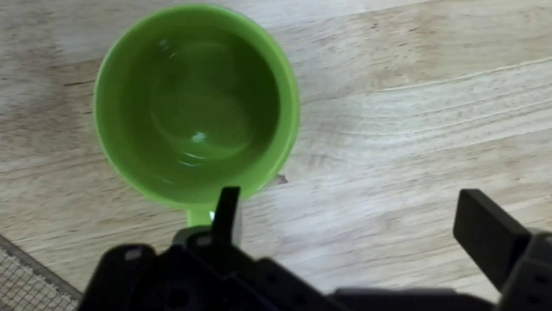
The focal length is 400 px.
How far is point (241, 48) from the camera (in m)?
0.244
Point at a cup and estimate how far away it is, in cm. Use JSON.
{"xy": [197, 109], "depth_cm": 25.3}
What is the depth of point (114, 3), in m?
0.244
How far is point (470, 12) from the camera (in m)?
0.271
